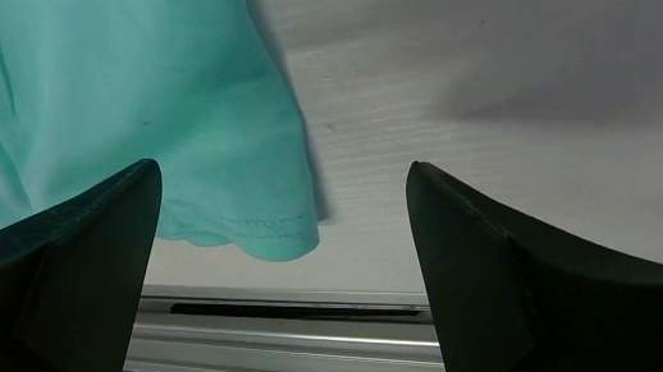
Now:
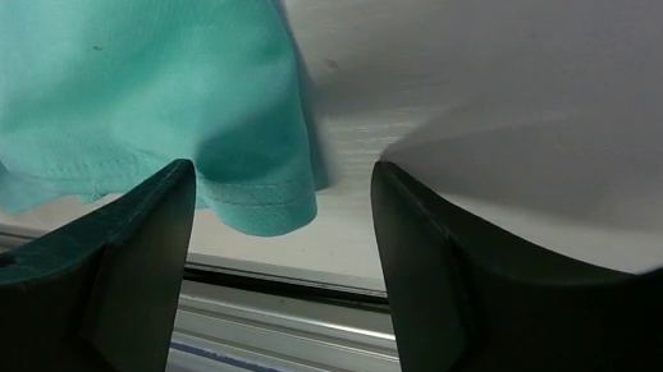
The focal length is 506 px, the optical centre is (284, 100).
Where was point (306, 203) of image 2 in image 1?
[311, 233]
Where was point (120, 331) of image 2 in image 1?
on the gripper
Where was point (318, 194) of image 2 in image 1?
[319, 225]
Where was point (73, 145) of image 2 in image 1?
hidden
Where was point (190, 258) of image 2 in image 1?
[197, 293]
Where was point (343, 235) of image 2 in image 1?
[339, 258]
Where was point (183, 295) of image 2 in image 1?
[187, 329]
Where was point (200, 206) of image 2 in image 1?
[218, 245]
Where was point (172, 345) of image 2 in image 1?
out of view
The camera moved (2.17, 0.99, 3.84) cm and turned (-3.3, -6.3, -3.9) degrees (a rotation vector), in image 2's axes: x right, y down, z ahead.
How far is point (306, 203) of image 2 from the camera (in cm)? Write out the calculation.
Match in image 1: (311, 233)
Lens distortion: small
Corrected for the turn = (311, 233) rotated by (3.3, 6.3, 3.9) degrees = (358, 207)
Shift in x = 358 - 306 = 52 px
Pixels from centre = 358 - 284 = 74 px
Depth = (focal length * move right - pixels from centre * move ahead) / shift = (506 * 2.17 - 74 * 3.84) / 52 = (1098.02 - 284.16) / 52 = 813.86 / 52 = 15.7 cm
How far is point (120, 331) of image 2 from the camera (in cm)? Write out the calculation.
Match in image 1: it moves with the camera, so can't triangulate
Estimated depth ≈ 8.6 cm
